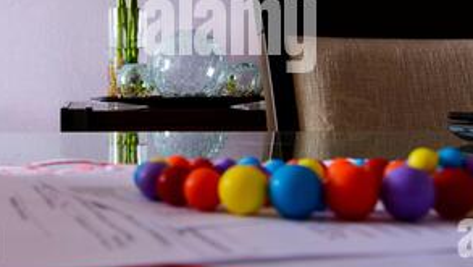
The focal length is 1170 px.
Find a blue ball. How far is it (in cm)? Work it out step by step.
Location: (296, 191)
Edge pixels: (281, 167), (310, 216)
Apparent size = √((310 − 281)² + (216 − 167)²) = 57 px
True size ≈ 2.3 cm
Depth = focal length × true size / apparent size = 1170 × 2.3 / 57 = 47.2 cm
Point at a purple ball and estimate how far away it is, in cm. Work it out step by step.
Location: (407, 193)
Edge pixels: (396, 169), (420, 219)
Apparent size = √((420 − 396)² + (219 − 169)²) = 55 px
True size ≈ 2.2 cm
Depth = focal length × true size / apparent size = 1170 × 2.2 / 55 = 46.8 cm
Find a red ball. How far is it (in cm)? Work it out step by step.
Location: (351, 191)
Edge pixels: (334, 165), (365, 217)
Apparent size = √((365 − 334)² + (217 − 165)²) = 61 px
True size ≈ 2.4 cm
Depth = focal length × true size / apparent size = 1170 × 2.4 / 61 = 46.0 cm
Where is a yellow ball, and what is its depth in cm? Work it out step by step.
Location: (242, 190)
Edge pixels: (241, 214), (246, 165)
Apparent size = √((246 − 241)² + (214 − 165)²) = 49 px
True size ≈ 2.0 cm
Depth = focal length × true size / apparent size = 1170 × 2.0 / 49 = 47.8 cm
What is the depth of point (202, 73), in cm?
164.9
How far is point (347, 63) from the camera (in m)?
1.282
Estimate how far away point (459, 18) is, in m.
1.425
